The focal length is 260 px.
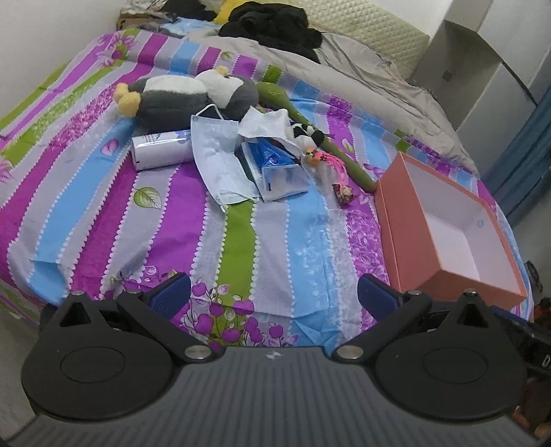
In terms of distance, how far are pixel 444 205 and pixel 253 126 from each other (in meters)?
0.51

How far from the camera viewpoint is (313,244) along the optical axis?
417 mm

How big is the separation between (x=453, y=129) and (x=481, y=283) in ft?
3.90

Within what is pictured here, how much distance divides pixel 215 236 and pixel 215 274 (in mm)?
60

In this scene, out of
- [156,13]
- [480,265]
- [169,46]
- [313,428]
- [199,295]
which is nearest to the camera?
[313,428]

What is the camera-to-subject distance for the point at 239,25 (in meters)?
0.88

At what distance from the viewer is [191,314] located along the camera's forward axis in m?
0.29

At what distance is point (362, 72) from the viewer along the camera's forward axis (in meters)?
1.00

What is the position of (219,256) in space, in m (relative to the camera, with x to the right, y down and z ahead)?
(-0.076, 0.054, 0.343)

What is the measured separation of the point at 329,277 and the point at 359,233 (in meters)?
0.12

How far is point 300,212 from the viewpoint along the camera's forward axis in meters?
0.44

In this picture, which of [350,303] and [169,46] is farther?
[169,46]

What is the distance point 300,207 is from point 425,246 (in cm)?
22.3

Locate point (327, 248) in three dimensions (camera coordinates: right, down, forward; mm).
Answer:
(86, 53, 417)

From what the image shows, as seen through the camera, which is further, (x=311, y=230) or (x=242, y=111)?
(x=242, y=111)

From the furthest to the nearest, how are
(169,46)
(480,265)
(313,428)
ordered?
1. (169,46)
2. (480,265)
3. (313,428)

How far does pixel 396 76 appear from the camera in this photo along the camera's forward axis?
113.5 cm

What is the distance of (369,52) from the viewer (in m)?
1.06

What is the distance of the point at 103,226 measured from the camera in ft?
1.01

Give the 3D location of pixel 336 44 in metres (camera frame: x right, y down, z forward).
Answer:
(0.291, -0.821, 1.012)

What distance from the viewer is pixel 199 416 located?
0.04 metres

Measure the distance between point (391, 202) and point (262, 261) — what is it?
290 millimetres
